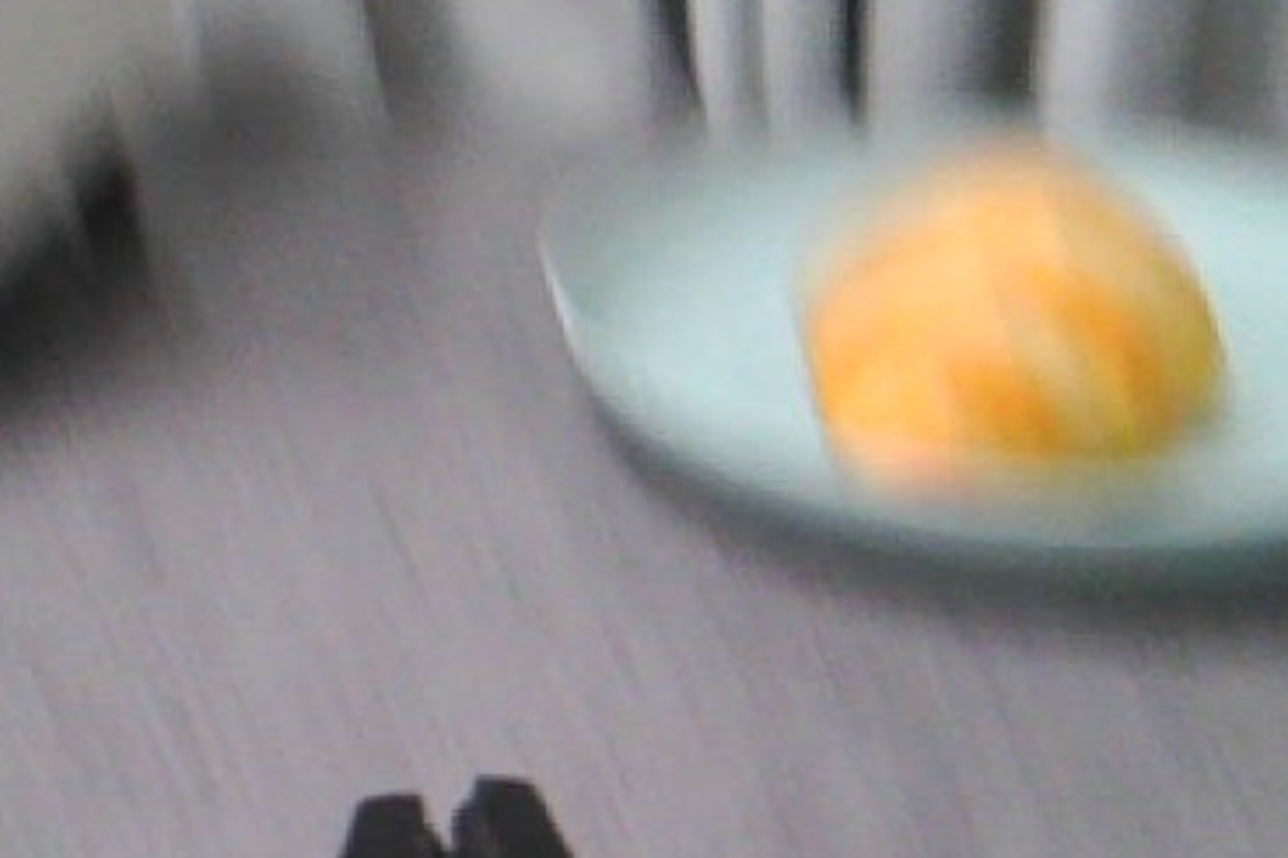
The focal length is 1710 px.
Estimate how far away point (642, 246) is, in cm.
44.0
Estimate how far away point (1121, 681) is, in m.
0.297
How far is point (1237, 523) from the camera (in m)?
0.289
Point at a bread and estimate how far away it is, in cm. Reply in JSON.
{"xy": [1013, 323], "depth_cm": 33.0}
